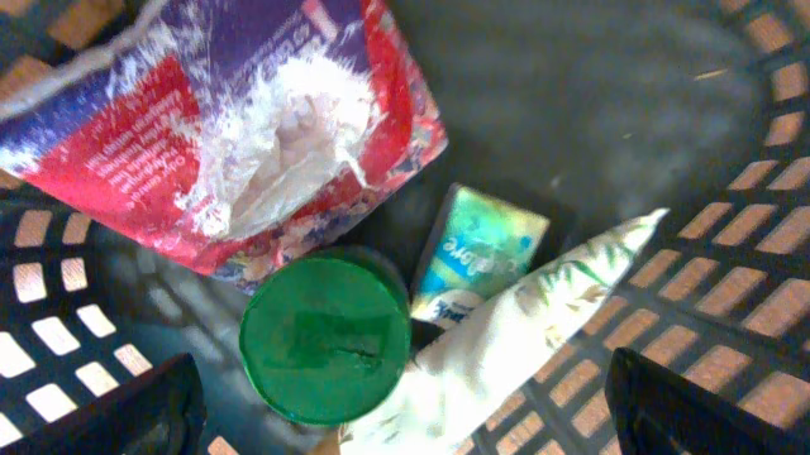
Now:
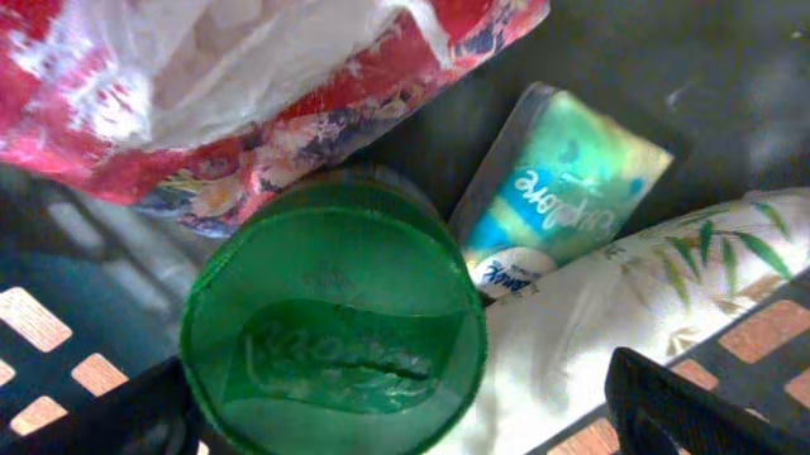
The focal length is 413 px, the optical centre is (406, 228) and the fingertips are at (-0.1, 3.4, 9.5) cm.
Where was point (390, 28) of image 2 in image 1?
[345, 168]
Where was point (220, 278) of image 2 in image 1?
[261, 302]
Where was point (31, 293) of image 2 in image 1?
[136, 348]
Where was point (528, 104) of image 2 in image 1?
[450, 196]
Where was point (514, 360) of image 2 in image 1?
[454, 367]
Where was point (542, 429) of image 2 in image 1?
[476, 410]
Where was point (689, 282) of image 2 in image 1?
[549, 295]
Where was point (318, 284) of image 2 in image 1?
[312, 302]
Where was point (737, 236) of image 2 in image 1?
[572, 263]
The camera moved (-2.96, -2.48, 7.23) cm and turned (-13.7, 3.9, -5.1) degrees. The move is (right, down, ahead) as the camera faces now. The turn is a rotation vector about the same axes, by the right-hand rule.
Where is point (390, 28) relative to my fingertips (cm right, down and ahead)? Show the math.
Same point in image 1: (345, 168)
Lens distortion: small
Corrected for the turn = (345, 168) rotated by (13.7, -3.9, 5.1) degrees = (321, 53)
Parallax in x = 321 − 390 = -69 px
Pixels from centre = 321 − 406 = -85 px
Depth = (focal length × move right − pixels from centre × move ahead) ÷ parallax = (413 × (-2.96) − (-85) × 7.23) ÷ (-69) = (-1222.48 − (-614.55)) ÷ (-69) = -607.93 ÷ (-69) = 8.8 cm
Right of the camera = (x − centre x) × depth ÷ focal length = (390 − 406) × 8.8 ÷ 413 = -0.3 cm
Down from the camera = (y − centre y) × depth ÷ focal length = (28 − 228) × 8.8 ÷ 413 = -4.3 cm
Offset = (right, down, depth) − fingertips = (-0.3, -4.3, 8.8) − (-0.1, 3.4, 9.5) = (-0.2, -7.7, -0.7) cm
Between the fingers? no
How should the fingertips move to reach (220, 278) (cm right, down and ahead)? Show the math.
Same point in image 1: (261, 302)
Lens distortion: small
Corrected for the turn = (261, 302) rotated by (13.7, -3.9, 5.1) degrees = (228, 189)
Parallax in y = 189 − 278 = -89 px
Pixels from centre = 189 − 228 = -39 px
Depth = (focal length × move down − pixels from centre × move ahead) ÷ parallax = (413 × (-2.48) − (-39) × 7.23) ÷ (-89) = (-1024.24 − (-281.97)) ÷ (-89) = -742.27 ÷ (-89) = 8.3 cm
Right of the camera = (x − centre x) × depth ÷ focal length = (220 − 406) × 8.3 ÷ 413 = -3.7 cm
Down from the camera = (y − centre y) × depth ÷ focal length = (278 − 228) × 8.3 ÷ 413 = 1.0 cm
Offset = (right, down, depth) − fingertips = (-3.7, 1.0, 8.3) − (-0.1, 3.4, 9.5) = (-3.6, -2.4, -1.2) cm
Between the fingers? no
